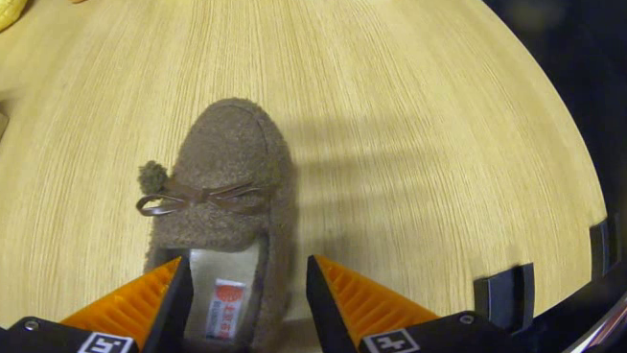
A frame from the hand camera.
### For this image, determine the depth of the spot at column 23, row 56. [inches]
12.2 in

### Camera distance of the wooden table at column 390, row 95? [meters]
0.294 m

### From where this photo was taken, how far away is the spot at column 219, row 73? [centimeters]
29.7 cm

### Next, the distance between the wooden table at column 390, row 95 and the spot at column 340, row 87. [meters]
0.050 m

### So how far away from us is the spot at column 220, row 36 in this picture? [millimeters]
322 mm

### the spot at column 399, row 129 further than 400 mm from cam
Nope

